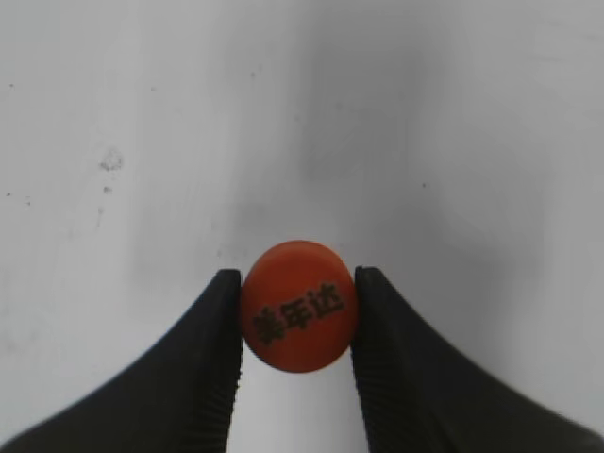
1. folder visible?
no
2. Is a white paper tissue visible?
no
3. So how far away from us is the desk @ (x=142, y=112) in this picture? I need it in cm. Not visible? Then just say none.
roughly 16 cm
4. Find the depth of the cap. I need it in cm. Not visible? Then just say none.
roughly 11 cm
5. Find the real distance, not the image one, between the spot at pixel (x=20, y=172) and the spot at pixel (x=412, y=23). I need it in cm.
roughly 14 cm
